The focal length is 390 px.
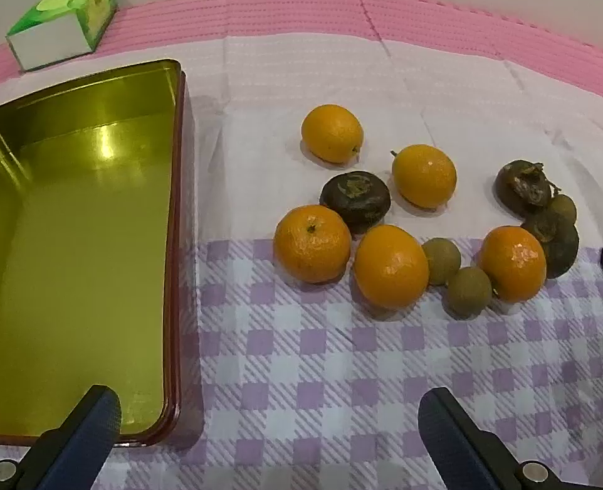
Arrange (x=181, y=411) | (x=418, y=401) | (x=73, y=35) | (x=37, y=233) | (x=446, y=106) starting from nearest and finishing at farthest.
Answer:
1. (x=181, y=411)
2. (x=418, y=401)
3. (x=37, y=233)
4. (x=446, y=106)
5. (x=73, y=35)

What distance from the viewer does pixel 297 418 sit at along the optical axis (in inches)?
6.31

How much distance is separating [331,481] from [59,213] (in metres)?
0.226

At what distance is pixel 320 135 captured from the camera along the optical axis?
228 millimetres

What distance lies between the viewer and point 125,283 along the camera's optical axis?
0.192 m

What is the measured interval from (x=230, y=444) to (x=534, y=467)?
0.128 meters

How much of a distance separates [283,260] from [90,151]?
0.578ft

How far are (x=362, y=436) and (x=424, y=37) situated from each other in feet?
1.289

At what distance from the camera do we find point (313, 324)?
0.186m

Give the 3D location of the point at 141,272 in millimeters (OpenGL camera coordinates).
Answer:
(-87, -14, -197)

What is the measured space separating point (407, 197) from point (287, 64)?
17.3 centimetres

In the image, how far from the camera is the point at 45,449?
63 mm

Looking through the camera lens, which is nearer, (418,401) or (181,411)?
(181,411)

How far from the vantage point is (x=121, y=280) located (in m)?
0.194

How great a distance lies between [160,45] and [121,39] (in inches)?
2.46

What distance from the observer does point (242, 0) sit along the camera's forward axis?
1.304 ft

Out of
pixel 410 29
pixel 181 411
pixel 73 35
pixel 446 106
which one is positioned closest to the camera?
pixel 181 411

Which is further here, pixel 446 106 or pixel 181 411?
pixel 446 106

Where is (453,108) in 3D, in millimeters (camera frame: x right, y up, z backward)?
(127, 115, -291)

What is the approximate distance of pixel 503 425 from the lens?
159mm

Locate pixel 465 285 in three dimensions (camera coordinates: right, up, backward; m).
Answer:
(0.082, -0.019, -0.180)

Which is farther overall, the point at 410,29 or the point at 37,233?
the point at 410,29

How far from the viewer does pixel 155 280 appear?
0.195 meters
